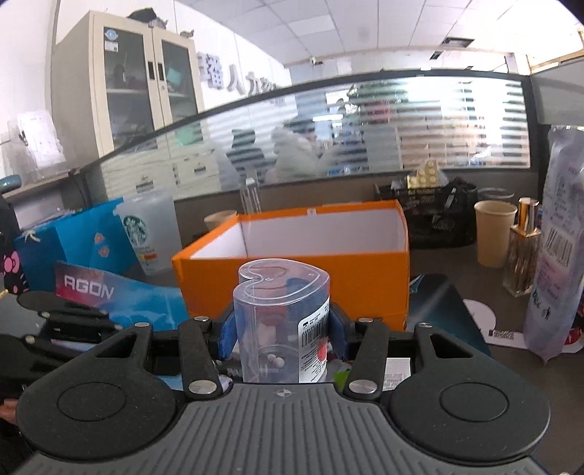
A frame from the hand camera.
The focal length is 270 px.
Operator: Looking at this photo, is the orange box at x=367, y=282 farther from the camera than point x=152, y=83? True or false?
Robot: False
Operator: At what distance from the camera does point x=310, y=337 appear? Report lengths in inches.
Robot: 4.3 inches
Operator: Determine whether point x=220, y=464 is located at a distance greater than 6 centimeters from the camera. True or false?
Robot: False
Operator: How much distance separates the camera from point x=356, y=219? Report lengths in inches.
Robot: 17.0 inches
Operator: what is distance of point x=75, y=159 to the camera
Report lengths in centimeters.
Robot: 86.7 centimeters
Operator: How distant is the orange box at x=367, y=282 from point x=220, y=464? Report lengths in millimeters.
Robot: 241 millimeters
